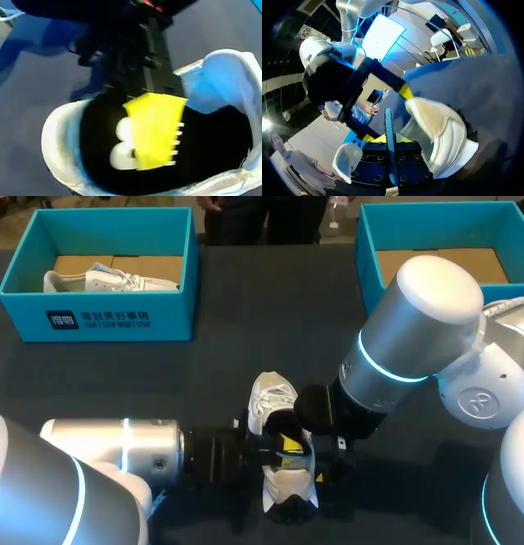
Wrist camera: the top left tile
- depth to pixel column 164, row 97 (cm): 8.4
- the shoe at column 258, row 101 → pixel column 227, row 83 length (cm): 3.1
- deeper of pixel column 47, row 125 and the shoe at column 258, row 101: pixel column 47, row 125
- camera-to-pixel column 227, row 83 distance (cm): 9.8
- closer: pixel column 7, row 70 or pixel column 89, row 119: pixel column 89, row 119
